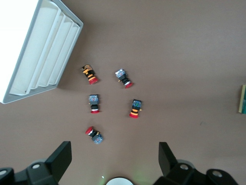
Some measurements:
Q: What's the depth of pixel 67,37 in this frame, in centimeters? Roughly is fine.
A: 53
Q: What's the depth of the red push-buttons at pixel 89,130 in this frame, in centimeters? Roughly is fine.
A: 64
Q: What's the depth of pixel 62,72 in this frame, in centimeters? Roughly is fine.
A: 62
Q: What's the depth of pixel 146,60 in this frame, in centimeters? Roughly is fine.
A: 61
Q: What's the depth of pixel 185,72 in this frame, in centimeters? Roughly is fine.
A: 61
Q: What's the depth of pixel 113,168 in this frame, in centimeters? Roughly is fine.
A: 70
